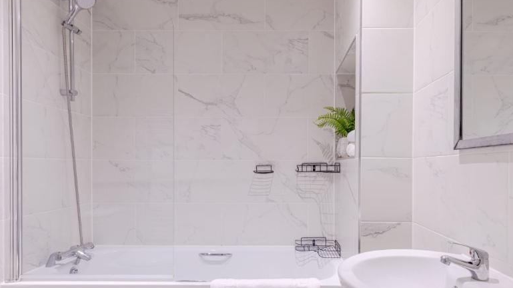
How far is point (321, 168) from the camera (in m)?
2.74
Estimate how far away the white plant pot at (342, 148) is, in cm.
238.3
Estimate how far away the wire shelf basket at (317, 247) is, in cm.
267.6
